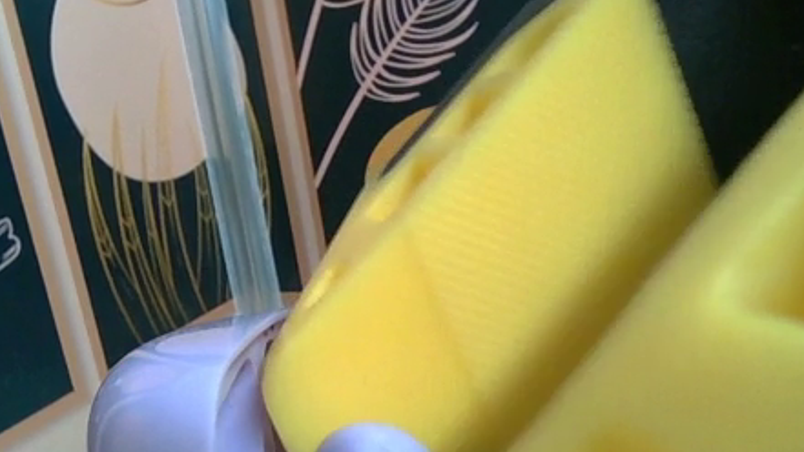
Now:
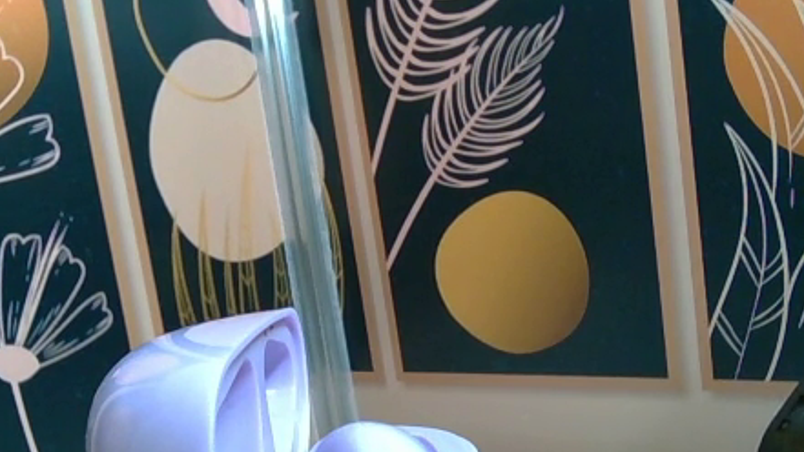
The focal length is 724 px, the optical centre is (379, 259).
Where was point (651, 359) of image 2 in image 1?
hidden
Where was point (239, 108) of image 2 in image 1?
[151, 13]
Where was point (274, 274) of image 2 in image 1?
[196, 194]
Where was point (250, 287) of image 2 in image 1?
[171, 207]
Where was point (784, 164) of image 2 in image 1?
hidden
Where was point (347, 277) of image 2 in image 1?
[273, 196]
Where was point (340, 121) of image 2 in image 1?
[261, 28]
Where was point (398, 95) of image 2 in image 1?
[324, 1]
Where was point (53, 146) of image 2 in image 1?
out of view
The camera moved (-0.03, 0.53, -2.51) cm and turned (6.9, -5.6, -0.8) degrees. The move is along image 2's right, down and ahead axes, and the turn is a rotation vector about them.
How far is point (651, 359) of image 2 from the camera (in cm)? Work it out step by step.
Match in image 1: hidden, so can't triangulate
Depth ≈ 72.7 cm
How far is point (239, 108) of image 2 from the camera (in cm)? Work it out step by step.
Match in image 1: (151, 13)
Lens distortion: small
With the camera's turn undone = (151, 13) rotated by (-6.9, 5.6, 0.8) degrees = (235, 109)
Shift in x = 235 - 239 = -4 px, too small to triangulate
Depth ≈ 83.7 cm
